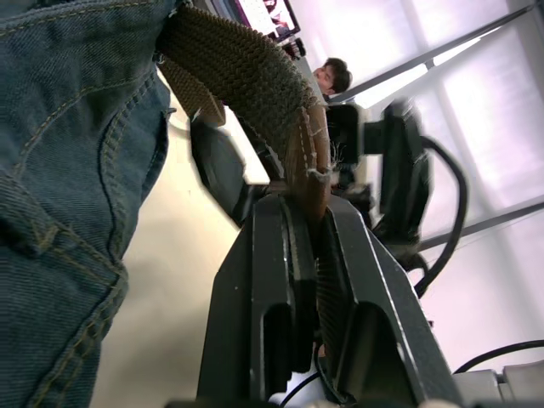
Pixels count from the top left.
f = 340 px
1. Roughly how far is the spot at <84, 277> from the spot at <232, 76> in the actual scene?
10.4 cm
2. Could you estimate how much farther the spot at <219, 63> is from the camera than the spot at <283, 384>?
3.8 cm
3. camera to the spot at <232, 76> distance pls
10.2 cm
